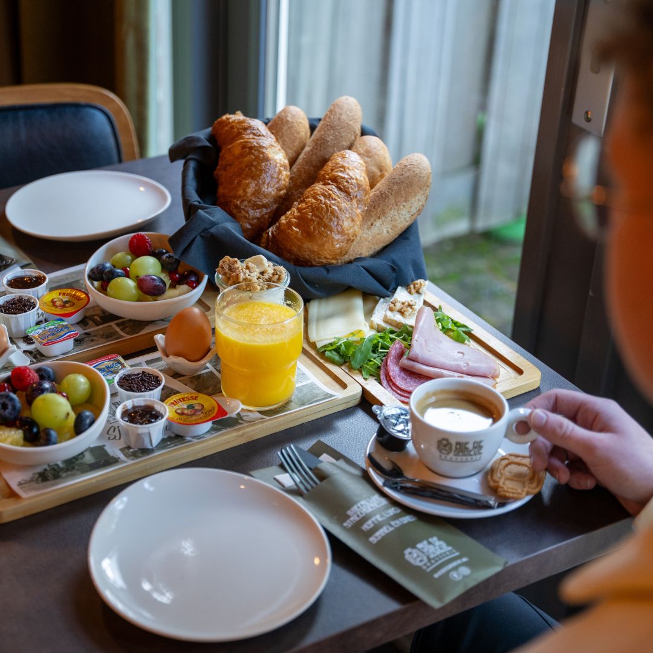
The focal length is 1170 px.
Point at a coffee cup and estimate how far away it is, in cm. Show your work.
Location: (462, 425)
Endpoints: (410, 422), (537, 433)
Span in the image = √((537 − 410)² + (433 − 422)²) = 127 px
True span ≈ 10.1 cm
Depth = focal length × true span / span in the image = 1170 × 10.1 / 127 = 93.0 cm
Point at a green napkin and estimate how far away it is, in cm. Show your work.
Location: (392, 532)
Endpoints: (257, 470), (479, 581)
Span in the image = √((479 − 257)² + (581 − 470)²) = 248 px
True span ≈ 18.9 cm
Depth = focal length × true span / span in the image = 1170 × 18.9 / 248 = 89.2 cm
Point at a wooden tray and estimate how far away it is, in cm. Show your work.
Location: (482, 341)
Endpoints: (316, 355), (531, 363)
Span in the image = √((531 − 316)² + (363 − 355)²) = 215 px
True span ≈ 20.1 cm
Depth = focal length × true span / span in the image = 1170 × 20.1 / 215 = 109.4 cm
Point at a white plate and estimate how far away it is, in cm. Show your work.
Location: (207, 556)
Endpoints: (88, 550), (329, 562)
Span in the image = √((329 − 88)² + (562 − 550)²) = 241 px
True span ≈ 18.1 cm
Depth = focal length × true span / span in the image = 1170 × 18.1 / 241 = 87.9 cm
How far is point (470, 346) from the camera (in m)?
1.132
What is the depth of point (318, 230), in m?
1.159
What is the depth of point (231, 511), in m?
0.916
